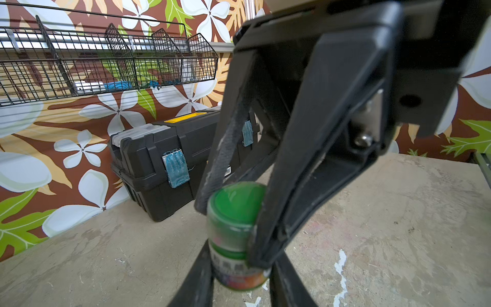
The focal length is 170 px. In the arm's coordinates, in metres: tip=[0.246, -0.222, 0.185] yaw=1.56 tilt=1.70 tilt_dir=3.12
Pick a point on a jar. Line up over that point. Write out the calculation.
Jar: at (236, 266)
Going straight down, the gripper lands at: (244, 248)
Error right in the picture ≈ -0.001 m
Error up in the picture ≈ -0.022 m
Picture right, in the arm's axes = (cos(yaw), sin(yaw)) = (cos(1.56), sin(1.56)) = (0.011, 1.000)
Picture up, in the arm's axes = (-sin(yaw), cos(yaw)) = (-1.000, 0.011)
Move = error right × picture right + error up × picture up = -0.001 × (0.011, 1.000) + (-0.022) × (-1.000, 0.011) = (0.022, -0.001) m
New position = tip + move = (0.246, -0.222) + (0.022, -0.001) = (0.268, -0.223) m
Length of the move = √(0.022² + (-0.001)²) = 0.022 m
Already lined up (within 0.02 m)? 0.022 ≥ 0.02, so no
